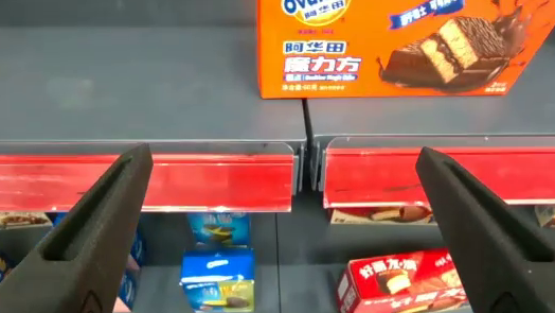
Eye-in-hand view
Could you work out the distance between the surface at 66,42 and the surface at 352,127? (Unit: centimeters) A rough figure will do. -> 25
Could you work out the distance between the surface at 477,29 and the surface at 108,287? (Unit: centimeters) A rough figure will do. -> 24
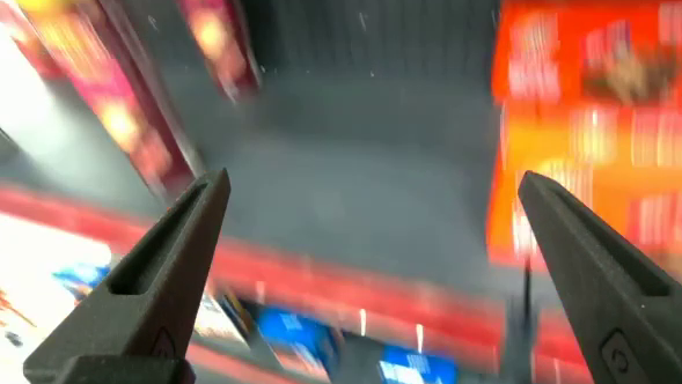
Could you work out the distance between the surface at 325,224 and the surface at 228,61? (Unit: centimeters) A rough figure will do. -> 27
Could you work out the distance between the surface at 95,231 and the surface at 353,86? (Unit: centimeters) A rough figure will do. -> 34
